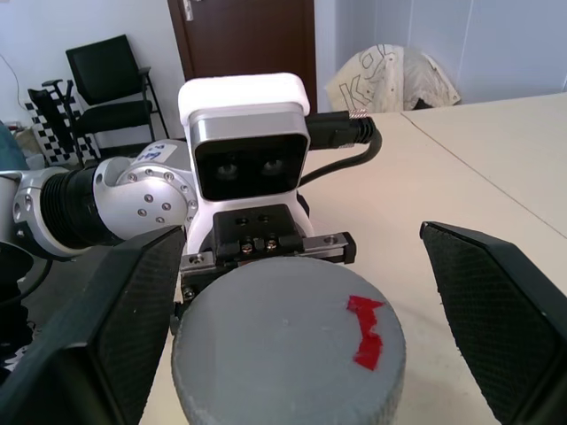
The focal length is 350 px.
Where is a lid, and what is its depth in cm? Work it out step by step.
Position in the image: (289, 353)
Endpoints: (174, 341), (405, 341)
Size in the image = 405 - 174 = 231 px
True size ~ 4.9 cm
Distance = focal length * true size / size in the image = 350 * 4.9 / 231 = 7.4 cm
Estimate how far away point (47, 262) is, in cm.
29.0
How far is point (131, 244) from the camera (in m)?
0.076
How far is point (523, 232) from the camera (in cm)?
35.1
